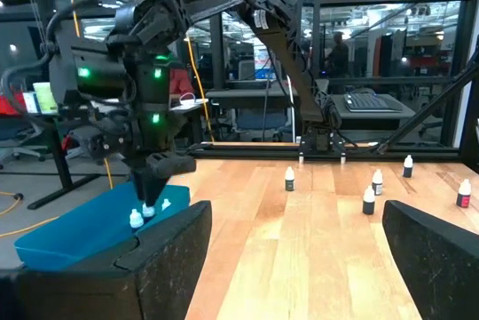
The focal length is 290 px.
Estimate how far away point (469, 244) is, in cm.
6.9
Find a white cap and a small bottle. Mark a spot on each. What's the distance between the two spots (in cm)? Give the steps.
White cap: pixel (137, 222), depth ≈ 41.1 cm
Small bottle: pixel (464, 192), depth ≈ 49.8 cm
Offset in the image plane ≈ 53.1 cm
Depth offset = 49.8 − 41.1 = 8.7 cm
Straight-line distance = √(offset in the image plane² + depth offset²) = √(53.1² + 8.7²) = 53.8 cm
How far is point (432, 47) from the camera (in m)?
2.730
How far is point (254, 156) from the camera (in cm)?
78.7
